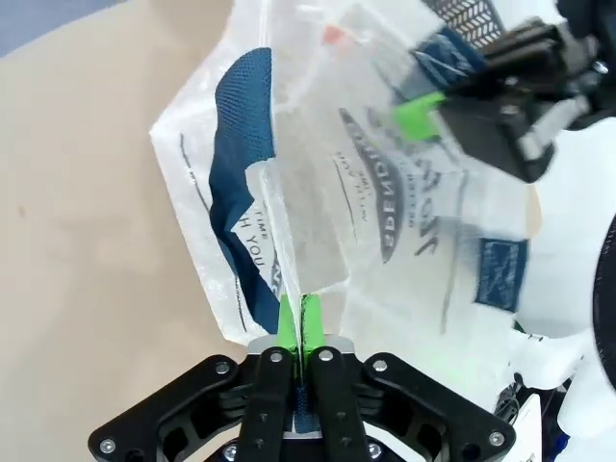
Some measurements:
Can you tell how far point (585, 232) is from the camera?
That's 95.7 cm.
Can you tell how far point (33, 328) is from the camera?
That's 28.5 cm.
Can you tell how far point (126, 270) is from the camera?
That's 33.3 cm.
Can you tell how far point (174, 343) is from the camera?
That's 35.4 cm.
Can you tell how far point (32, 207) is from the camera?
That's 28.7 cm.
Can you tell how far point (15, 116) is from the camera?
That's 27.1 cm.
